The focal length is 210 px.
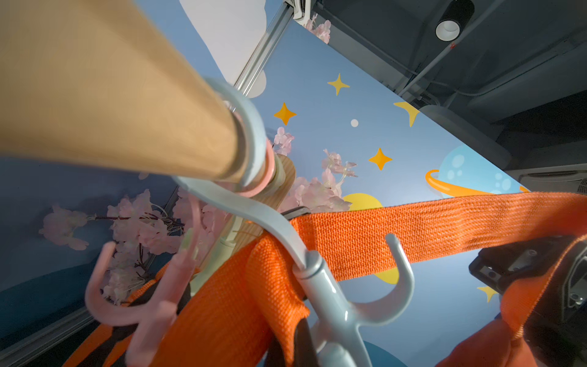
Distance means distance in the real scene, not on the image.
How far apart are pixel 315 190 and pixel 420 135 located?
1.507ft

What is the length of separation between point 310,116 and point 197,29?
326 millimetres

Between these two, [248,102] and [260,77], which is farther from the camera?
[260,77]

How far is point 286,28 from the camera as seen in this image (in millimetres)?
572

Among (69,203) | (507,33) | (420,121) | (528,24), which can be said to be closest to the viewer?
(69,203)

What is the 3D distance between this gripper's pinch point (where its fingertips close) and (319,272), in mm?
26

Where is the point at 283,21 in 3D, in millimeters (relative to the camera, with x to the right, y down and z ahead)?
(-17, -441, 552)

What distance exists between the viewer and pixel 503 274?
0.227 metres

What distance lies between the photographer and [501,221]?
16.2 centimetres

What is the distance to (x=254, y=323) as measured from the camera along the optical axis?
0.082 metres

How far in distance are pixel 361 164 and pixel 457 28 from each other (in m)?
1.536

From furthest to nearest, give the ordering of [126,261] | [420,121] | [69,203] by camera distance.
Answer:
[420,121] > [126,261] > [69,203]

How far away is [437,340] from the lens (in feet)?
2.084

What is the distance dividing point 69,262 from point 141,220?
0.208 m

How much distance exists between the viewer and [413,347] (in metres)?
0.641

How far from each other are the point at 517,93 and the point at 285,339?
10.019 ft

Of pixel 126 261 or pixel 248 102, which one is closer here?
pixel 248 102

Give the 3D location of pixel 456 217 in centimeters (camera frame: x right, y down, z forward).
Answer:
(11.6, 1.4, 14.3)

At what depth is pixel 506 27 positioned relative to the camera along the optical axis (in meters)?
1.980

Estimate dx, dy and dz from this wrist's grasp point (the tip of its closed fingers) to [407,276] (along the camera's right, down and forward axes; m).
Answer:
(0.057, -0.015, 0.003)

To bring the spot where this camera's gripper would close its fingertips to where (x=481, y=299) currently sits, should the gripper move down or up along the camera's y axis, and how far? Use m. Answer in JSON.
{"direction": "down", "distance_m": 0.239}

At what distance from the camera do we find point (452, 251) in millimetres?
143

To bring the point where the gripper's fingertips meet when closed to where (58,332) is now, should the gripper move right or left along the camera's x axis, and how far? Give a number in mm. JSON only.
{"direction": "left", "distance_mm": 463}

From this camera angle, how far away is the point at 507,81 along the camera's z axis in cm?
199.8

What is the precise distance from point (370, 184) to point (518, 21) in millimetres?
2695

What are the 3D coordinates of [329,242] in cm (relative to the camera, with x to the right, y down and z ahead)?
(2.3, 2.5, 11.9)

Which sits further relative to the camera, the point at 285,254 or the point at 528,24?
the point at 528,24
